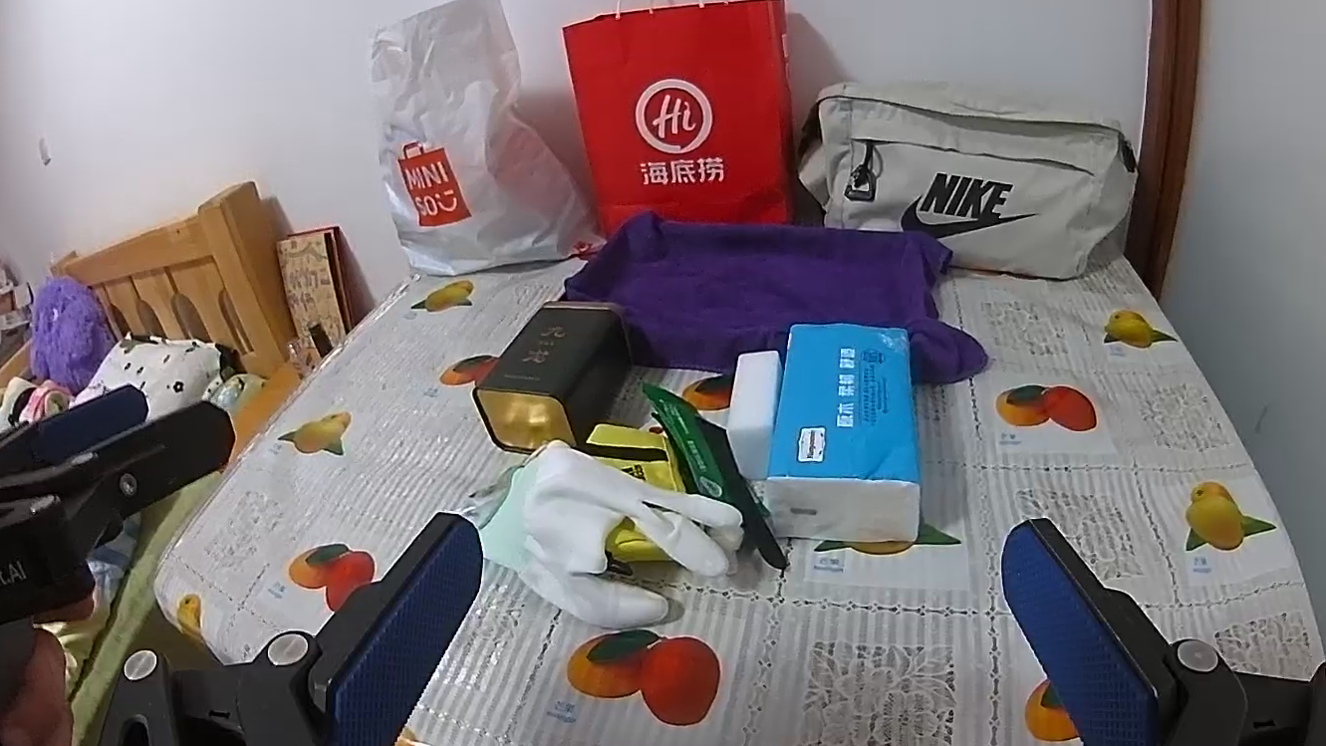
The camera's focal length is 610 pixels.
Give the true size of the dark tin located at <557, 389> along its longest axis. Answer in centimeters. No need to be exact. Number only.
14
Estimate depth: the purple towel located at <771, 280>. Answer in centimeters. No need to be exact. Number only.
62
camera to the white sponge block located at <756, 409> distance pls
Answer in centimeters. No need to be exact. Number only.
39
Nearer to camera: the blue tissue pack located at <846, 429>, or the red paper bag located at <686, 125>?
blue tissue pack
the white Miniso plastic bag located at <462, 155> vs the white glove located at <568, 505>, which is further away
white Miniso plastic bag
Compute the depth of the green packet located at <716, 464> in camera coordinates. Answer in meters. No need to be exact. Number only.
0.40
